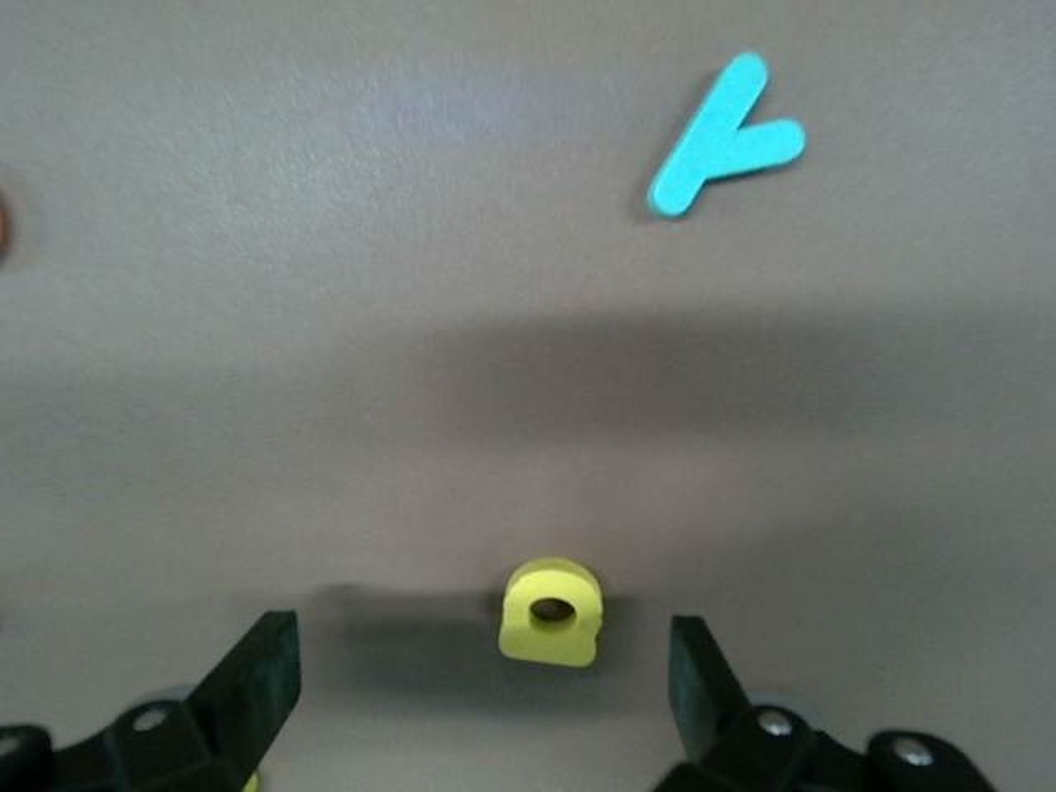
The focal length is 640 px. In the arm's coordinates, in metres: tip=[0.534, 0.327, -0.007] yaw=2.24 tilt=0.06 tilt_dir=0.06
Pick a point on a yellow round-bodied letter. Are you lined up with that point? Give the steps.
Yellow round-bodied letter: at (550, 612)
Spot straight below the gripper: (490, 630)
Gap right in the picture ~ 0.016 m
Gap up in the picture ~ 0.005 m
Picture right, in the arm's axes = (cos(yaw), sin(yaw)) = (cos(2.24), sin(2.24)) = (-0.620, 0.784)
Picture up, in the arm's axes = (-sin(yaw), cos(yaw)) = (-0.784, -0.620)
Move = gap right * picture right + gap up * picture up = 0.016 * (-0.620, 0.784) + 0.005 * (-0.784, -0.620) = (-0.014, 0.009) m
New position = tip + move = (0.534, 0.327) + (-0.014, 0.009) = (0.520, 0.336) m
Length of the move = sqrt((-0.014)**2 + 0.009**2) = 0.017 m
Lined up (within 0.02 m)? 0.017 < 0.02, so yes
